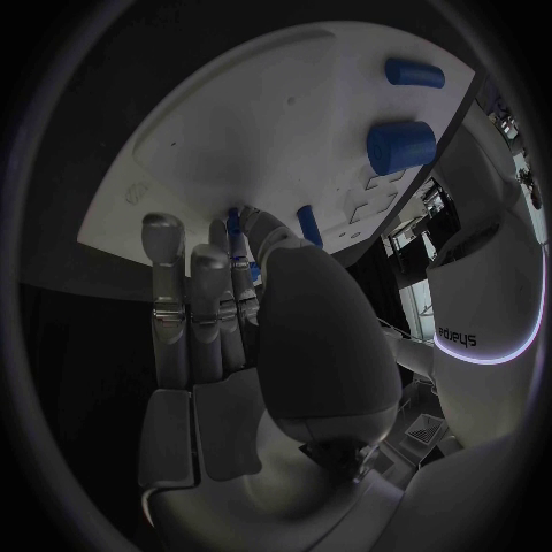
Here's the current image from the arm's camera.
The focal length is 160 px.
- Estimate the camera's range to pixel x=370, y=277.
- 146.7 cm
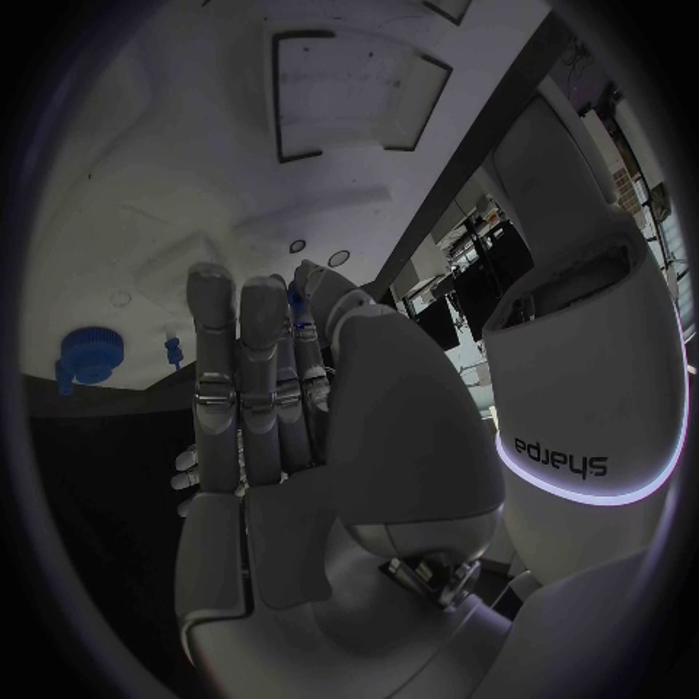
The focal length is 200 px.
- Estimate the camera's range to pixel x=516, y=374.
- 15.2 cm
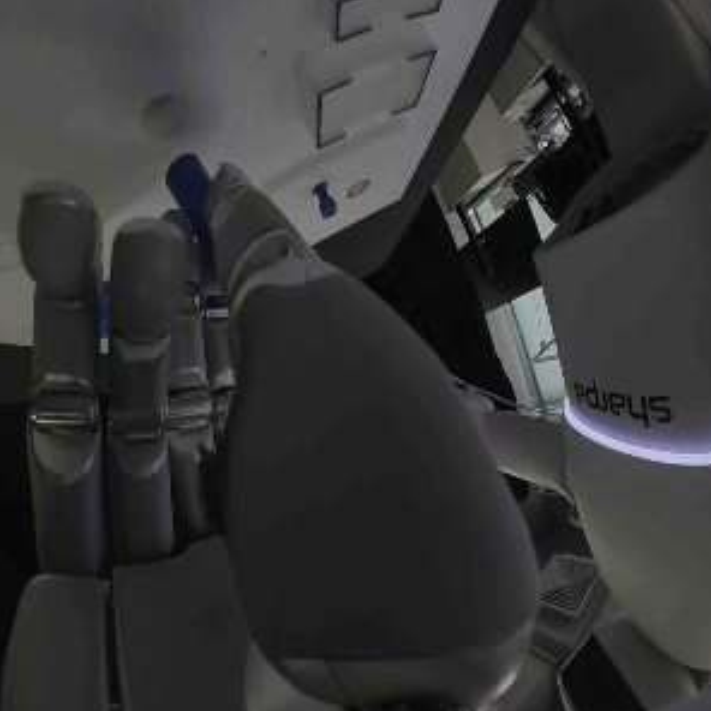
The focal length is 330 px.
- Estimate the camera's range to pixel x=154, y=42.
- 6.4 cm
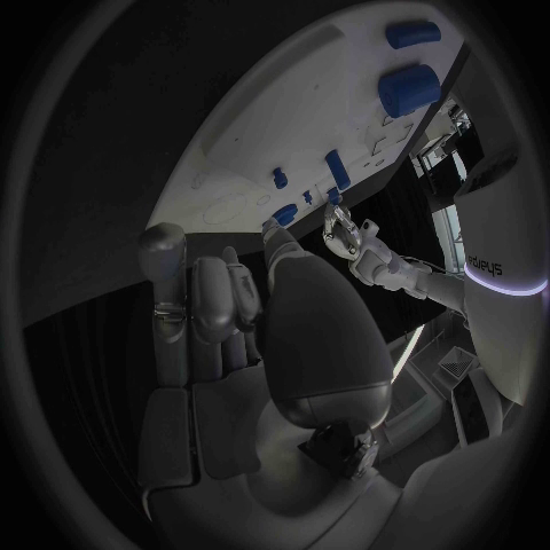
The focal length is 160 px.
- Estimate the camera's range to pixel x=392, y=211.
- 133.7 cm
